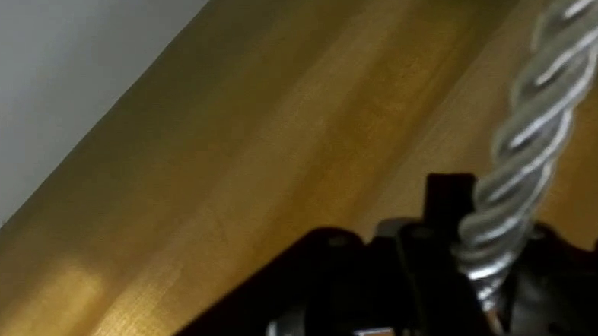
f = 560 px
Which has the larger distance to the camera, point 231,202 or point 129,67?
Point 129,67.
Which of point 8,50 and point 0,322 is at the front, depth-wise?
Point 0,322.
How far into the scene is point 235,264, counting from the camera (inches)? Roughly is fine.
Roughly 36 in.
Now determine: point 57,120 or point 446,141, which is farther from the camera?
Point 57,120.
